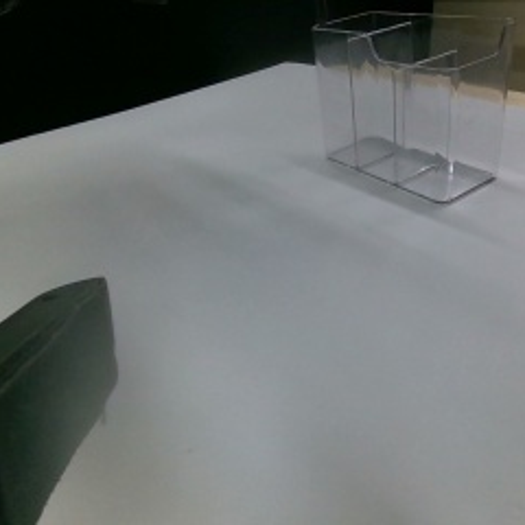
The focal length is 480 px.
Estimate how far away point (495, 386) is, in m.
0.186
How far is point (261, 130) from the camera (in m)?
0.465
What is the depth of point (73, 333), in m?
0.073
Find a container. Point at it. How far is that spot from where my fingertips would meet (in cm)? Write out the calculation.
Where the fingertips would meet: pixel (338, 289), depth ≈ 11.2 cm
Container: pixel (412, 103), depth ≈ 28.5 cm
Ahead = object depth - fingertip depth = 28.5 - 11.2 = 17.3 cm
Right of the fingertips ≈ 5.8 cm
Down from the fingertips ≈ -10.1 cm
Total distance = √(ahead² + right² + down²) = √(17.3² + 5.8² + (-10.1)²) = 20.9 cm
